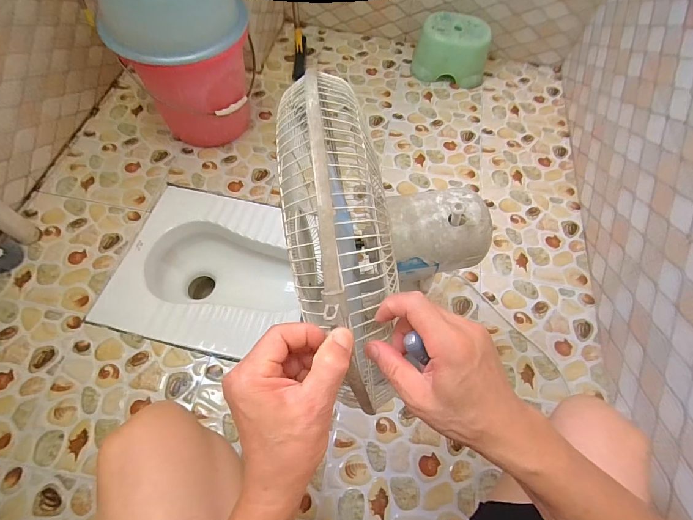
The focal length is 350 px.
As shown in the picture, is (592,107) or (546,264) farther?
(592,107)

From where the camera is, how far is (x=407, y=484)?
66.7 centimetres

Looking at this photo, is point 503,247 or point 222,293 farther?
point 222,293

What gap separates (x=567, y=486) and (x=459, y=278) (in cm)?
67.7

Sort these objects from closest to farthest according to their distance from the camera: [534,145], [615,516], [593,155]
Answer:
[615,516], [593,155], [534,145]

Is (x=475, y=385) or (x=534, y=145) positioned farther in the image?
(x=534, y=145)

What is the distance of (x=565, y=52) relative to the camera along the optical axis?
4.254 ft

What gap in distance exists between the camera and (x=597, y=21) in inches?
45.74

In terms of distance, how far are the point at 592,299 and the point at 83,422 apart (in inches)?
46.29

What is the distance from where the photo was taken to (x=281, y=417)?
230 millimetres

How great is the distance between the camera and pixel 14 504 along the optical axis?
63.7 cm

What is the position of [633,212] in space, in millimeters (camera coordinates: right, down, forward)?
(674, -109, 811)

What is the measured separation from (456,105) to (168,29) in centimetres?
87.0

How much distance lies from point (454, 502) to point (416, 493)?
72 mm

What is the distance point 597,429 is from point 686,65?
32.68 inches

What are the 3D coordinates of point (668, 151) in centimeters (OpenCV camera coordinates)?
(69.8, -23.5, 75.4)

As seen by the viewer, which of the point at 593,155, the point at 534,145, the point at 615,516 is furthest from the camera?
the point at 534,145

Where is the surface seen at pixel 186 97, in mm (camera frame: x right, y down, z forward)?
(-403, -410, 914)

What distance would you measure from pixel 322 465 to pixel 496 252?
2.185ft

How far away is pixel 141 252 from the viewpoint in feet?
2.899

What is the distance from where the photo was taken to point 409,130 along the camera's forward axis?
45.01 inches

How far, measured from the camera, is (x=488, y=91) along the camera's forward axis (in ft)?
4.137

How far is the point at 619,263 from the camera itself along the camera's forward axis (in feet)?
2.679
